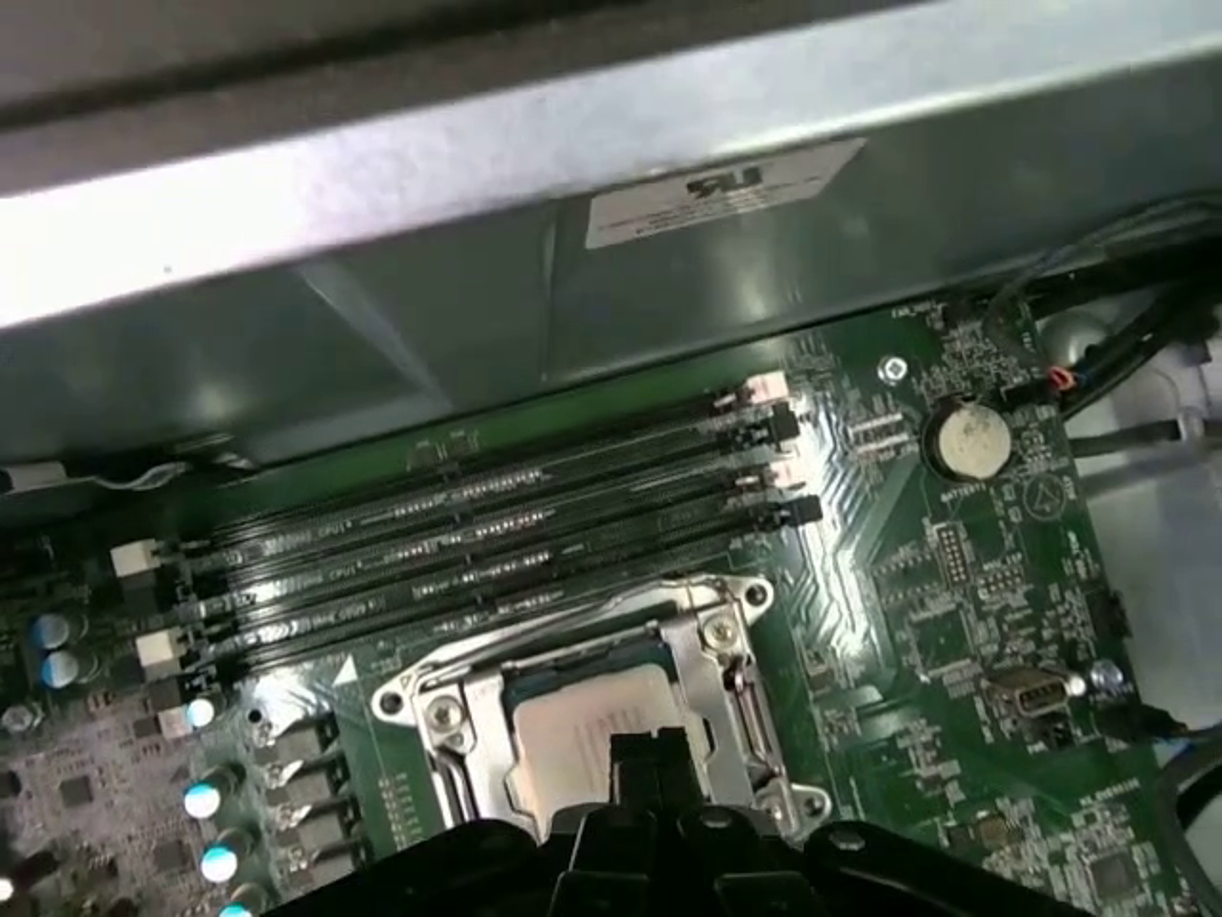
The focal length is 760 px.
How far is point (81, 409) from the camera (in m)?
0.11
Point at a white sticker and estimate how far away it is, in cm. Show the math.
Pixel: (652, 209)
Opposite edges: (589, 223), (847, 162)
Size in the image = √((847 - 589)² + (223 - 162)²) = 265 px
Real size ≈ 3.0 cm
Distance = focal length · real size / size in the image = 760 · 3.0 / 265 = 8.6 cm
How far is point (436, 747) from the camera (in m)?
0.18
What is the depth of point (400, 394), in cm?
15.1
